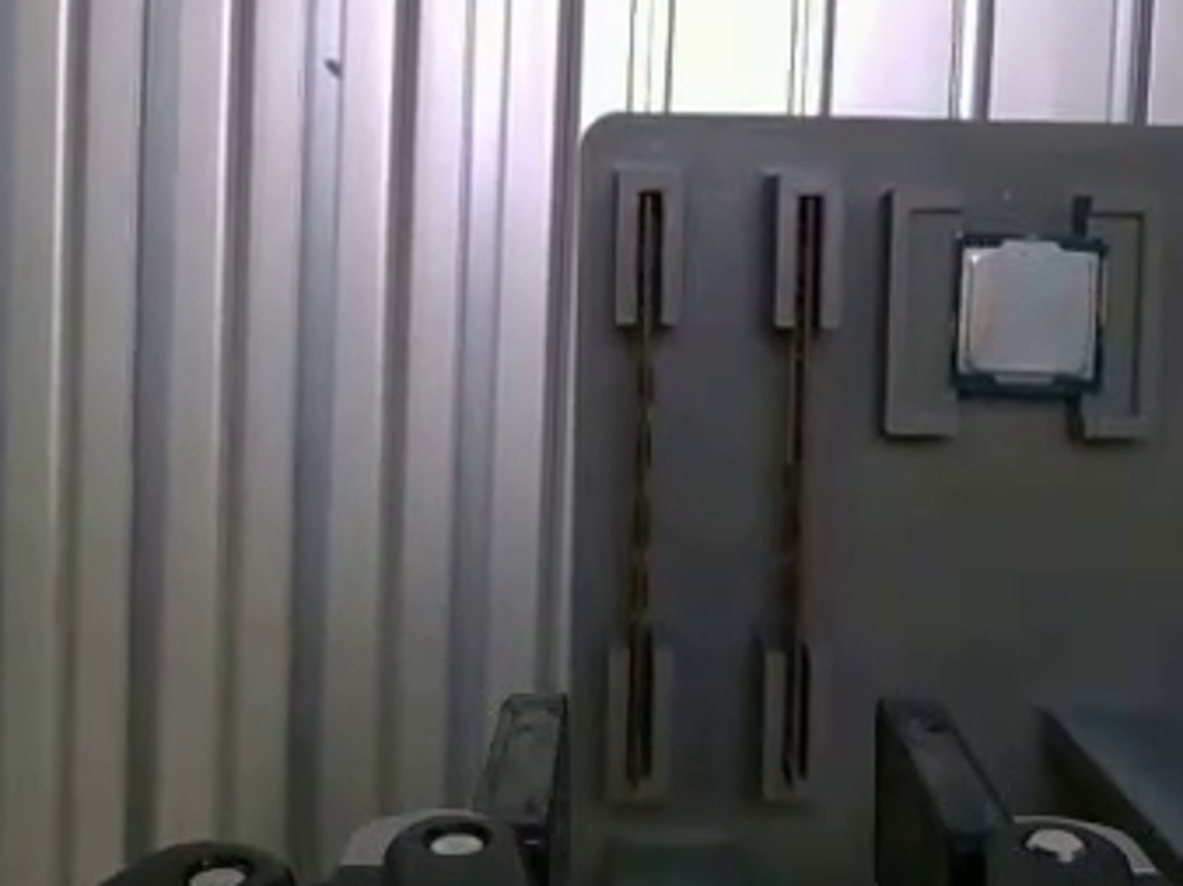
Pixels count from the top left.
1. Determine whether the square silver processor chip located at (1030, 295) is wider than 2.2 in. Answer yes or no.
no
